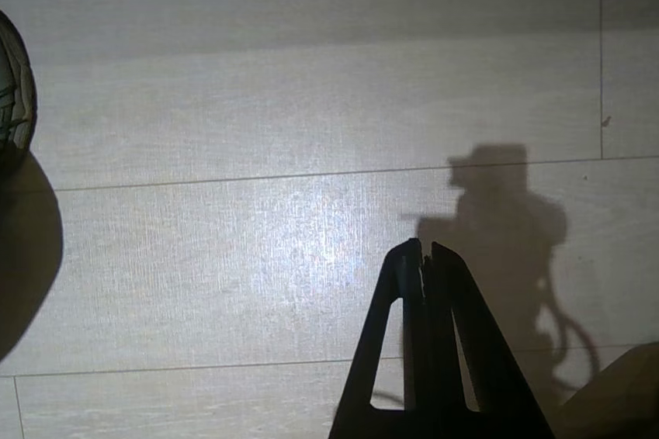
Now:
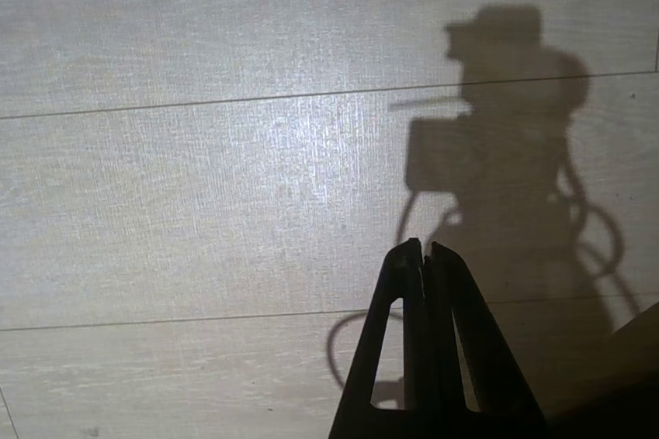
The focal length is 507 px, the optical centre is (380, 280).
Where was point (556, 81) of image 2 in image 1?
[523, 165]
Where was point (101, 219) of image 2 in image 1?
[138, 274]
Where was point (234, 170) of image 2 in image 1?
[257, 234]
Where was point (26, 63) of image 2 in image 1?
[94, 147]
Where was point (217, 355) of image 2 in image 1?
[229, 401]
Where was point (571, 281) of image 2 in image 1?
[546, 333]
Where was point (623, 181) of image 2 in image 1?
[584, 247]
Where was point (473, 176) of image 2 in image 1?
[458, 241]
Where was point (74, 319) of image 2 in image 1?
[102, 366]
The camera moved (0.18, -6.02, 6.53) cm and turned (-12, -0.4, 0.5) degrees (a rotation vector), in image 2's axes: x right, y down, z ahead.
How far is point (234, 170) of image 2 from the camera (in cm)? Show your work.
Same point in image 1: (257, 234)
Lens distortion: small
With the camera's turn undone = (257, 234) rotated by (12, 0.4, -0.5) degrees = (255, 125)
Parallax in y = 125 - 170 = -45 px
Pixels from centre = 125 - 280 = -155 px
Depth = (focal length · move down - pixels from centre · move ahead) / parallax = (507 · (-6.02) - (-155) · 6.53) / (-45) = (-3052.14 - (-1012.15)) / (-45) = -2039.99 / (-45) = 45.3 cm
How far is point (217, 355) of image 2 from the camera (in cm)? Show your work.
Same point in image 1: (229, 401)
Lens distortion: small
With the camera's turn undone = (229, 401) rotated by (12, 0.4, -0.5) degrees = (237, 294)
Parallax in y = 294 - 355 = -61 px
Pixels from centre = 294 - 280 = 14 px
Depth = (focal length · move down - pixels from centre · move ahead) / parallax = (507 · (-6.02) - 14 · 6.53) / (-61) = (-3052.14 - 91.42) / (-61) = -3143.56 / (-61) = 51.5 cm
